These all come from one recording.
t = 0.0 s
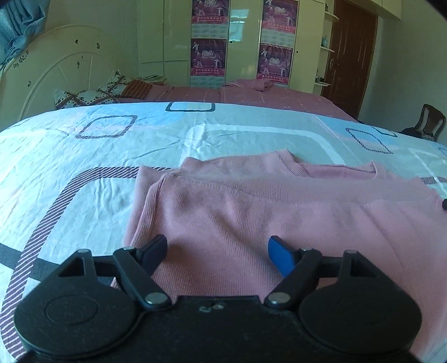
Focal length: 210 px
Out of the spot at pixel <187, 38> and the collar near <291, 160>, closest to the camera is the collar near <291, 160>.
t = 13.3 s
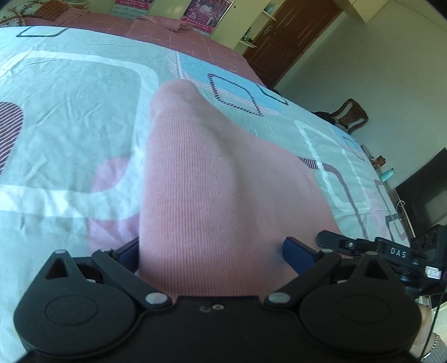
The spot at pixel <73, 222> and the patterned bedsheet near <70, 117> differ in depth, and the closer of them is the spot at pixel <73, 222>.
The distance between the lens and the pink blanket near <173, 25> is 113.6 cm.
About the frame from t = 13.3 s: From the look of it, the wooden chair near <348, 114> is 200.5 cm from the camera.
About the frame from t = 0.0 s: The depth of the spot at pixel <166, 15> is 158.0 cm.
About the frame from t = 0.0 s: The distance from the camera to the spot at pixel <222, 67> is 201.5 cm.
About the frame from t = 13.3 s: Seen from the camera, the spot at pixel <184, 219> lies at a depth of 11.1 cm.
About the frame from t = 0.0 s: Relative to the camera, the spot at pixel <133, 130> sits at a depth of 32.8 cm.
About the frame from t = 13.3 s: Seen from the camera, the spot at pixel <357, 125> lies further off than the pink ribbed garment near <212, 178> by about 179.1 cm.
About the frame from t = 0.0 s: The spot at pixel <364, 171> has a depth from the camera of 26.1 cm.
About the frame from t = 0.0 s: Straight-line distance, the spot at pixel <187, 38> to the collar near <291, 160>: 224.7 cm.
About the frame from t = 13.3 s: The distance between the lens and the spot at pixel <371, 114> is 179.9 cm.
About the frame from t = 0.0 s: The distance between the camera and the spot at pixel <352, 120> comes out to 115.1 cm.
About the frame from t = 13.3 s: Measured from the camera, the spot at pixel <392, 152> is 157.2 cm away.
